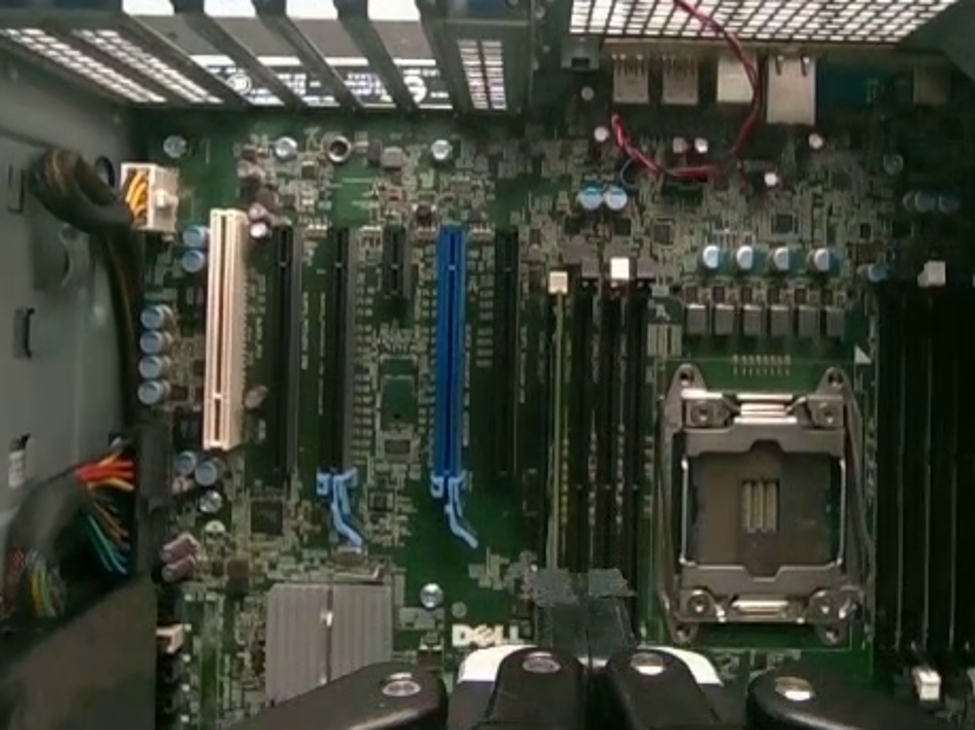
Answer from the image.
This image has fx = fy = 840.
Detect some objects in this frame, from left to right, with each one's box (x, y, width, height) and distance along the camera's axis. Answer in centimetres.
- multicolored wire bundle: [4, 550, 62, 70], 24.1 cm
- multicolored wire bundle: [74, 450, 60, 125], 27.8 cm
- multicolored wire bundle: [123, 172, 26, 47], 28.9 cm
- white PCI slot: [202, 210, 47, 240], 30.2 cm
- black RAM slot: [266, 225, 38, 257], 30.7 cm
- black RAM slot: [319, 227, 36, 244], 30.7 cm
- blue PCIe slot: [431, 225, 47, 325], 30.4 cm
- black RAM slot: [486, 229, 34, 261], 30.8 cm
- black RAM slot: [563, 280, 32, 293], 31.4 cm
- black RAM slot: [591, 289, 31, 280], 31.1 cm
- black RAM slot: [616, 286, 32, 308], 31.4 cm
- silver CPU socket: [656, 365, 206, 278], 31.2 cm

